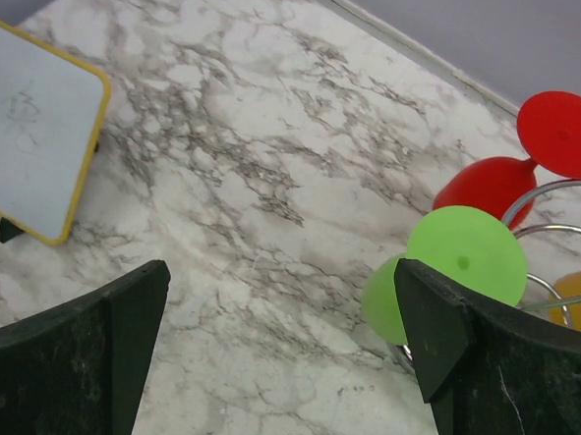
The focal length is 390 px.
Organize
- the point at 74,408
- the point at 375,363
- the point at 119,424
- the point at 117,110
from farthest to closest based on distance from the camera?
the point at 117,110 > the point at 375,363 > the point at 119,424 > the point at 74,408

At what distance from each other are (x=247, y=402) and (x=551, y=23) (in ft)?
1.91

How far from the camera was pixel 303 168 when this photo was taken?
528 millimetres

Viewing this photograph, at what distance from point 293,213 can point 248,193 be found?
65mm

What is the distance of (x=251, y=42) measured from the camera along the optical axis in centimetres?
60.3

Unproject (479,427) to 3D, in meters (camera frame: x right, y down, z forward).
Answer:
(0.042, 0.047, 0.084)

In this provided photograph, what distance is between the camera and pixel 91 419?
0.09m

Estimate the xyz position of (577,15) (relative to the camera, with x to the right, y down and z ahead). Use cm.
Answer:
(33.9, -23.9, 44.6)

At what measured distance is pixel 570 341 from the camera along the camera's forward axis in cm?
6.8

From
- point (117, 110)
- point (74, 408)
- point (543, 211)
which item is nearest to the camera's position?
point (74, 408)

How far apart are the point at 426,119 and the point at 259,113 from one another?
0.800 feet

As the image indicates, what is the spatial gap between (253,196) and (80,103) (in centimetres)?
22.2

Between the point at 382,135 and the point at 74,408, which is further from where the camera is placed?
the point at 382,135

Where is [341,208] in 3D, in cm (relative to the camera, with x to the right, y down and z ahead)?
(6.7, -1.2, 50.8)

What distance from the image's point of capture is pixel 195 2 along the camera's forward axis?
2.070ft

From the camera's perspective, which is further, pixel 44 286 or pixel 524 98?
pixel 524 98

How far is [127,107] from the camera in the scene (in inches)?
21.90

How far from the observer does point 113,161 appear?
525 mm

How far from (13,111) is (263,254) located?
1.078 feet

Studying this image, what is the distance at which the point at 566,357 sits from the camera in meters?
0.06

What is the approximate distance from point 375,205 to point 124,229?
1.063 ft

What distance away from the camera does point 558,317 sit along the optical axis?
1.139 ft

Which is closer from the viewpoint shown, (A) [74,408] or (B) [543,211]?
(A) [74,408]
